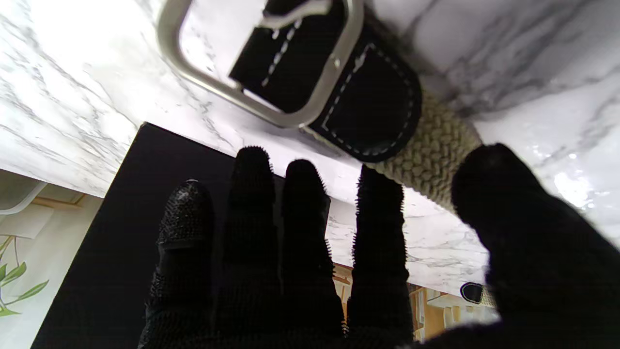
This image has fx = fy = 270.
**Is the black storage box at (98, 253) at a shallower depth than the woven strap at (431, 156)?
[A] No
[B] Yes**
A

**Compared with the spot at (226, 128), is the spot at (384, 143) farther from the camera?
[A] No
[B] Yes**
A

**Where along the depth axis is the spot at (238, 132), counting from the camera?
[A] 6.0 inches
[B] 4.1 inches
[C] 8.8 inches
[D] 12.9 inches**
A

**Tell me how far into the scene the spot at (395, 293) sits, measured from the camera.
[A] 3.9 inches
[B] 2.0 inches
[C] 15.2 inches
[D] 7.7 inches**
A

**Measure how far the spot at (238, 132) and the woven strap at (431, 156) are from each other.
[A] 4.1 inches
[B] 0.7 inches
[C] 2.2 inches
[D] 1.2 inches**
A

